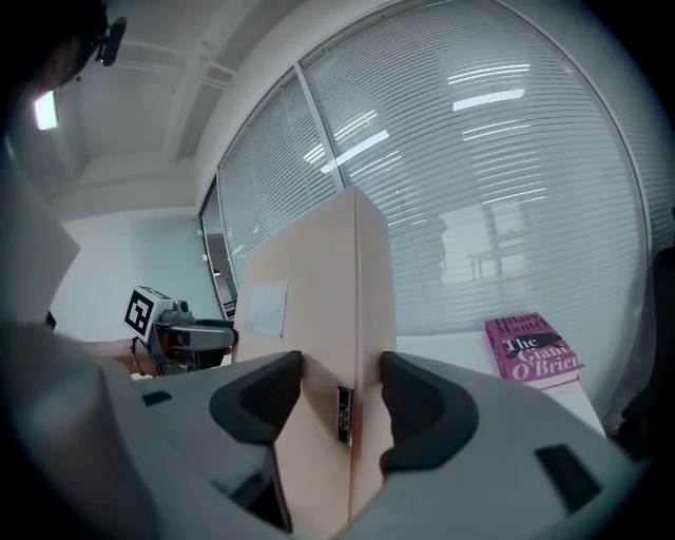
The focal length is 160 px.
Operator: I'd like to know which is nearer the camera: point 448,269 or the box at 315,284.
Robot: Should be the box at 315,284.
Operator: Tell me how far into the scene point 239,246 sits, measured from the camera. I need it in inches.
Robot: 40.0 inches or so.
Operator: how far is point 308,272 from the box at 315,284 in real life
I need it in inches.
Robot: About 0.4 inches, straight-line.
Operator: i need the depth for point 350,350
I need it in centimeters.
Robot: 8.0 centimeters or so.
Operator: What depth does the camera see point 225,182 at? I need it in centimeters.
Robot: 104.8 centimeters, roughly.
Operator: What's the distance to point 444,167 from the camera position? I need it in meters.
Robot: It's 0.355 meters away.
